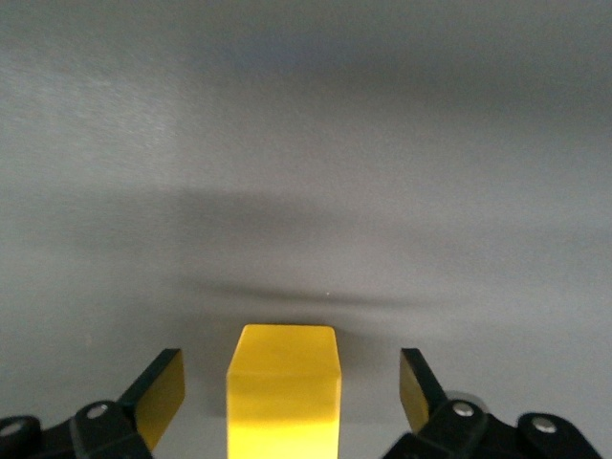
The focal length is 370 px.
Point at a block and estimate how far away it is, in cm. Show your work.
Location: (285, 392)
Edge pixels: (227, 391), (340, 391)
Size in the image = 340 − 227 = 113 px
Real size ≈ 4.8 cm
Depth = focal length × real size ÷ size in the image = 370 × 4.8 ÷ 113 = 15.7 cm
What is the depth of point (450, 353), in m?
0.209
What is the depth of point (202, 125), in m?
0.184
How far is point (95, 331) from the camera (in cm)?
20.2
